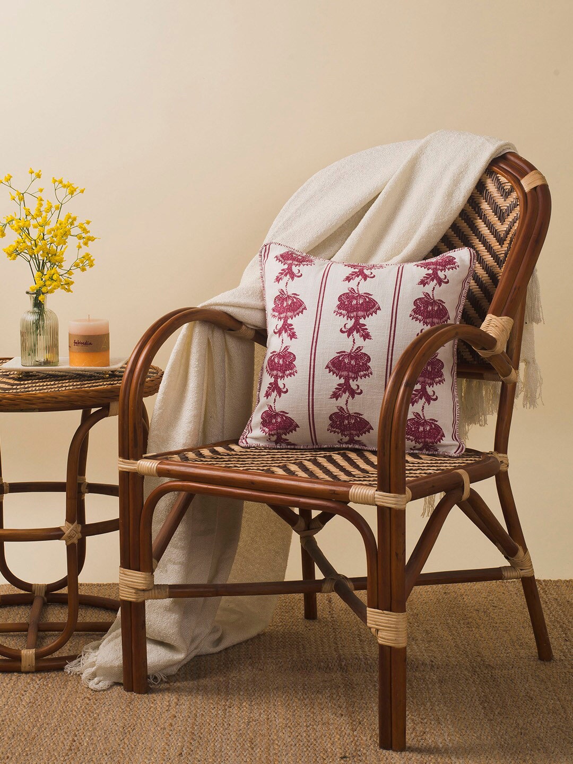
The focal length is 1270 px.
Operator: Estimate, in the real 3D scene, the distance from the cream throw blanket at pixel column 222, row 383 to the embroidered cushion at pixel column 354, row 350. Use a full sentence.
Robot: The distance separating the cream throw blanket at pixel column 222, row 383 and the embroidered cushion at pixel column 354, row 350 is roughly 0.34 metres.
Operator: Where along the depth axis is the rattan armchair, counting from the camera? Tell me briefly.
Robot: The depth at the rattan armchair is 2.30 metres.
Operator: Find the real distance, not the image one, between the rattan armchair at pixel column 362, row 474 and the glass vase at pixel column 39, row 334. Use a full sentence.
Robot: The straight-line distance between the rattan armchair at pixel column 362, row 474 and the glass vase at pixel column 39, row 334 is 0.83 metres.
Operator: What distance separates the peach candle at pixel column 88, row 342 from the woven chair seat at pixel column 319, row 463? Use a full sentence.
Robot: Taking depth into account, the peach candle at pixel column 88, row 342 and the woven chair seat at pixel column 319, row 463 are 0.61 metres apart.
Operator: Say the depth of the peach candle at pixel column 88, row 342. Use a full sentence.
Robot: Seen from the camera, the peach candle at pixel column 88, row 342 lies at a depth of 2.69 metres.
